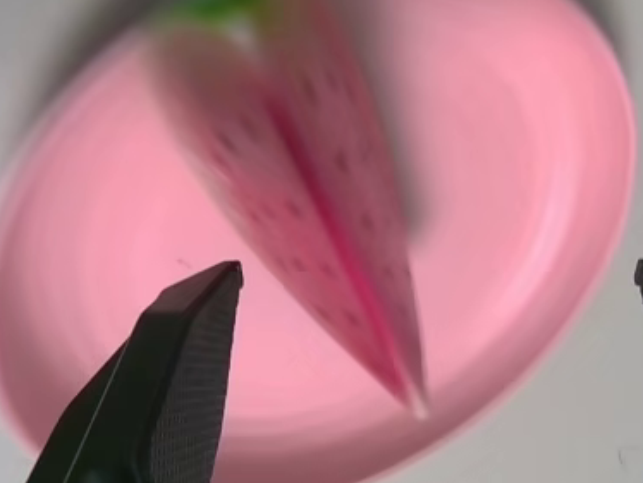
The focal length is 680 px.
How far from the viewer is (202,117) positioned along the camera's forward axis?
151 mm

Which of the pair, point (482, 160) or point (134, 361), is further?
point (482, 160)

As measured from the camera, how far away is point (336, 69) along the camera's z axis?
6.20 inches

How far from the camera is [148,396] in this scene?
3.49 inches

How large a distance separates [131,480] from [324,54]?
10.4 centimetres

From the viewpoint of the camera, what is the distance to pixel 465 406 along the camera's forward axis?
0.819ft

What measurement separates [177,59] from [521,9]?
0.085m

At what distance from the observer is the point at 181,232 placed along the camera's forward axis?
18.4 cm

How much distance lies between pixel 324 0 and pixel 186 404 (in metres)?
0.098

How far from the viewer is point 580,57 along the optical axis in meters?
0.179

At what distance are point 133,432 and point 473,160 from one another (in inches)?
5.47

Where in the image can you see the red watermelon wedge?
(298, 158)

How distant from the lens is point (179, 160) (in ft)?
0.559

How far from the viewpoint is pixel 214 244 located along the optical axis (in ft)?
0.616

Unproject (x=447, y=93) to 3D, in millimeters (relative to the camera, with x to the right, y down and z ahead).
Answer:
(34, -39, 179)

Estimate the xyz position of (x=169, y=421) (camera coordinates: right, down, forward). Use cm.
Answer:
(-2.0, 2.4, 9.0)
